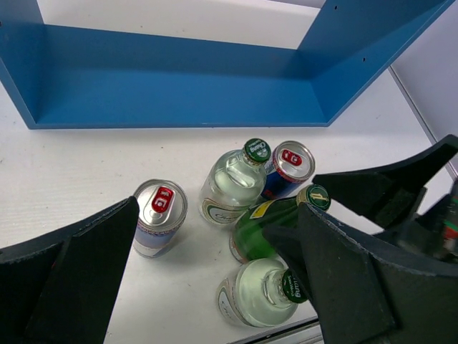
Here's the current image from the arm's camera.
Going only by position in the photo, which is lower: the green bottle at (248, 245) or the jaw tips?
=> The green bottle at (248, 245).
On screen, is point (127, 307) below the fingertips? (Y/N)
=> Y.
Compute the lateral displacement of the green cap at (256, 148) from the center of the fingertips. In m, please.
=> 0.032 right
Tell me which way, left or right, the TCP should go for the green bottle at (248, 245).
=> right
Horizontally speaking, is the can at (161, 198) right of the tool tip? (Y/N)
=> N.
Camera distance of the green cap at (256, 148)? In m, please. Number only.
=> 0.270
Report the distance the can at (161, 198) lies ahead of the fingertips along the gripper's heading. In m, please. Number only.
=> 0.064
